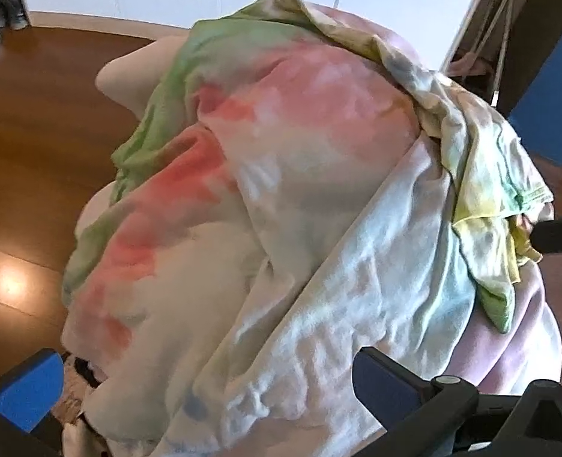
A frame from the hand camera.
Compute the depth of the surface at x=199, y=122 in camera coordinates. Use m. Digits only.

0.218

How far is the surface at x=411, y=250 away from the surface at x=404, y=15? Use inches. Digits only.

51.1

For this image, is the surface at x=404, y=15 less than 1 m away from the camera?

No.

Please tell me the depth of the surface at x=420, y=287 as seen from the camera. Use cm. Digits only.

19.2

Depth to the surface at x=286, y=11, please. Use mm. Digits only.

239

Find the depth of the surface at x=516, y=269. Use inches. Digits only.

9.8

